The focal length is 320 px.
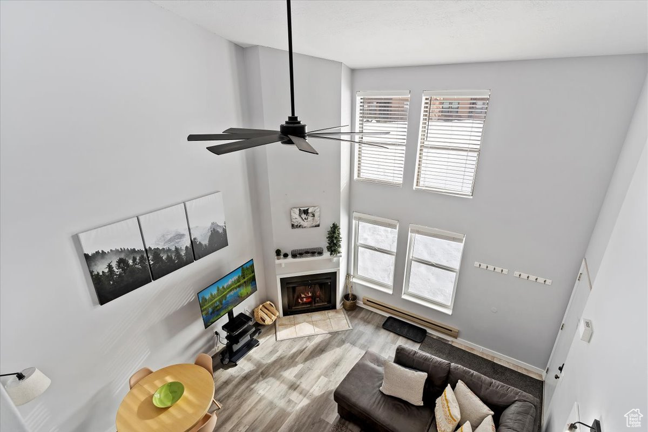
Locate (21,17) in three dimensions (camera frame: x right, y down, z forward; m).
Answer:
(-2.40, -1.58, 2.50)

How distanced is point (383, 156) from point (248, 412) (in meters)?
4.26

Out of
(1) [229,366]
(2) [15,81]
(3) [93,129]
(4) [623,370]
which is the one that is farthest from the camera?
(1) [229,366]

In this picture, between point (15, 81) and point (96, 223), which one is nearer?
point (15, 81)

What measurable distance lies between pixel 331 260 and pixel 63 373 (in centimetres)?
380

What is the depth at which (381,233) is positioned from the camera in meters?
5.68

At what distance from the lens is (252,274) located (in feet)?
16.9

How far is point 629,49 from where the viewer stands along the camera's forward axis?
3.12 metres

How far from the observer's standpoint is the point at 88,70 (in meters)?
2.92

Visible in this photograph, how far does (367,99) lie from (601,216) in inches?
137

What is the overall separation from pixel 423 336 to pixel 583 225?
2901 millimetres

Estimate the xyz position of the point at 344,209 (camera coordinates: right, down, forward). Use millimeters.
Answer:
(373, -121, 5660)

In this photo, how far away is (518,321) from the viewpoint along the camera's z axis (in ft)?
15.3

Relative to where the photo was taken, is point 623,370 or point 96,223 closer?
point 623,370

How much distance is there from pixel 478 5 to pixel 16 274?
4391 mm

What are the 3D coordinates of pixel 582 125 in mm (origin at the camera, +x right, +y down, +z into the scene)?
(2993, -1048, 3650)

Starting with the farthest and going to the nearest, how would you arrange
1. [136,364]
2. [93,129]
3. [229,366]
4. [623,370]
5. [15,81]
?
1. [229,366]
2. [136,364]
3. [93,129]
4. [15,81]
5. [623,370]

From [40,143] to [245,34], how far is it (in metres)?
2.43

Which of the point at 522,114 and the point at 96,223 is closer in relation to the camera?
the point at 96,223

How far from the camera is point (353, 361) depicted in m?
4.97

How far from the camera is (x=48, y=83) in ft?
8.84

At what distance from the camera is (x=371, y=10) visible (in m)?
2.66

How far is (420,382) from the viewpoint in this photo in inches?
148
